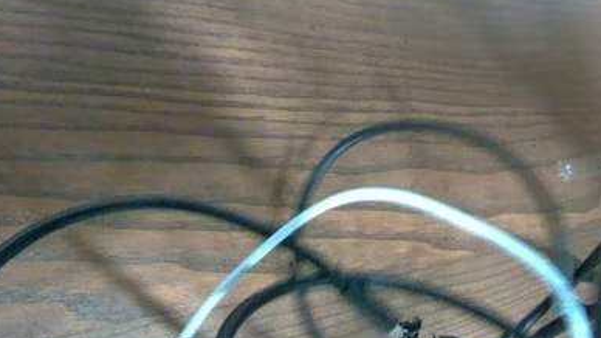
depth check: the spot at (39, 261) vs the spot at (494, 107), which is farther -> spot at (494, 107)
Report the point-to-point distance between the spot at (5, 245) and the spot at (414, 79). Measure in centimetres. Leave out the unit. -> 21.6
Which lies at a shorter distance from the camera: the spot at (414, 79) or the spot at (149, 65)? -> spot at (149, 65)
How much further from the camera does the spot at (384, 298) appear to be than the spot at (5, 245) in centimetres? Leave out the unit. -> 7.4
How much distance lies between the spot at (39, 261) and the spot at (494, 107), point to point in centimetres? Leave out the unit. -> 26.7
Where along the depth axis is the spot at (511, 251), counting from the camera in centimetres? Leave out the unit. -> 30.2
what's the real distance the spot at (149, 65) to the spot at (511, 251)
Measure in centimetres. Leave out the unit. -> 23.2
